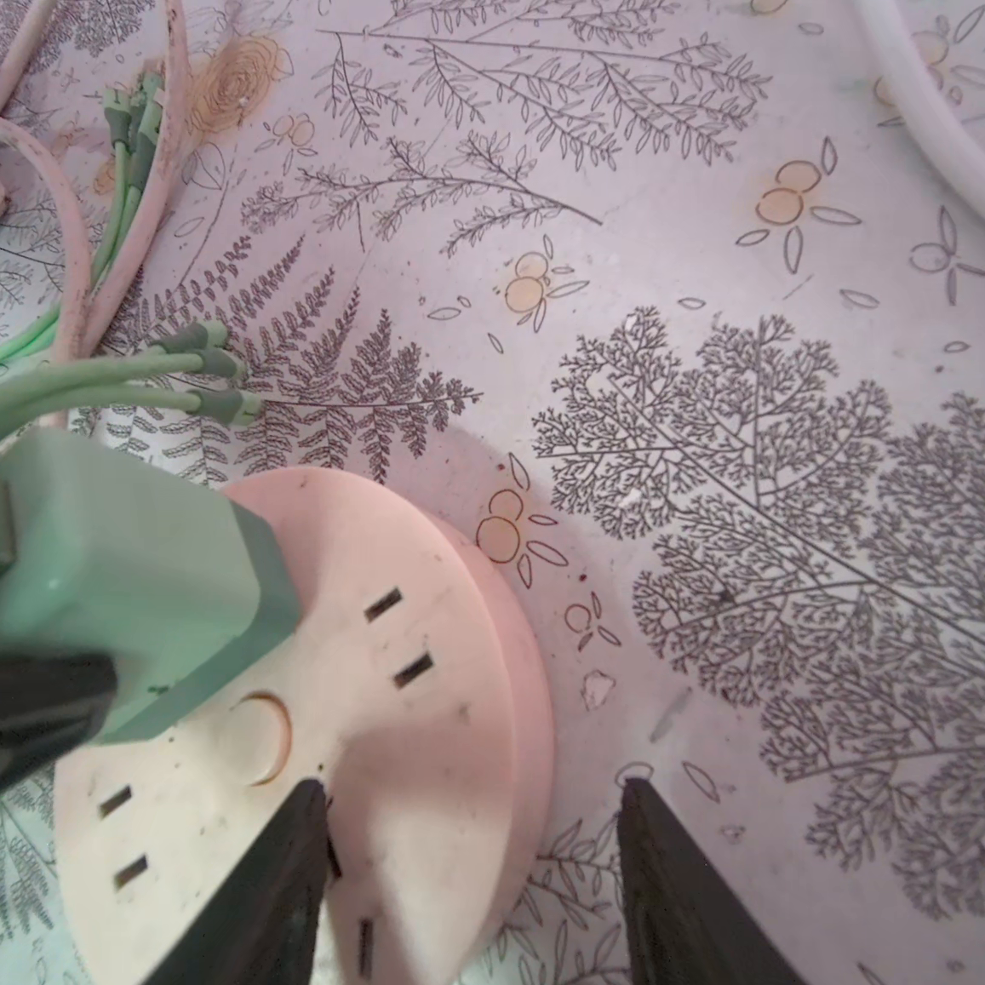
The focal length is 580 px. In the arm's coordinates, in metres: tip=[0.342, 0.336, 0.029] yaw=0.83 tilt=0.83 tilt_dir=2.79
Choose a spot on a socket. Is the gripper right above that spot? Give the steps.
Socket: at (403, 682)
Where the gripper would land: (469, 815)
Gap right in the picture ≈ -0.010 m
Gap up in the picture ≈ 0.020 m
Picture right, in the arm's axes = (cos(yaw), sin(yaw)) = (cos(0.83), sin(0.83)) = (0.675, 0.738)
Picture up, in the arm's axes = (-sin(yaw), cos(yaw)) = (-0.738, 0.675)
Move = gap right × picture right + gap up × picture up = -0.010 × (0.675, 0.738) + 0.020 × (-0.738, 0.675) = (-0.022, 0.006) m
New position = tip + move = (0.342, 0.336) + (-0.022, 0.006) = (0.320, 0.342) m
Distance to move = √((-0.022)² + 0.006²) = 0.023 m
Lined up (within 0.02 m)? 0.023 ≥ 0.02, so no
